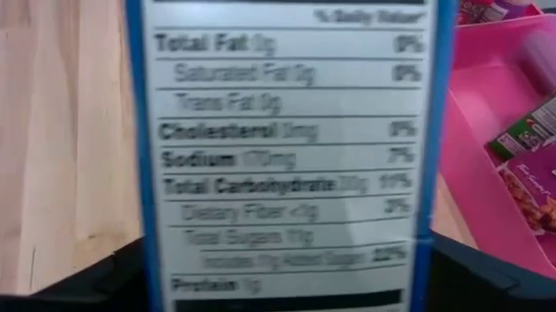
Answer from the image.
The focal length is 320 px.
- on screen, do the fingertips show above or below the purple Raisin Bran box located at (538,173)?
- Below.
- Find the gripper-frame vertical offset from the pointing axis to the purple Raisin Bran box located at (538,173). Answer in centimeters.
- 3.5 cm down.
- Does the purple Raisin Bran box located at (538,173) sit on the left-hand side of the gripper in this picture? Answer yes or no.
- No.
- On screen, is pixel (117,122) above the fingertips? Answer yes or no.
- Yes.
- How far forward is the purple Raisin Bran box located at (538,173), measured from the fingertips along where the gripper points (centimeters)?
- 15.0 cm.
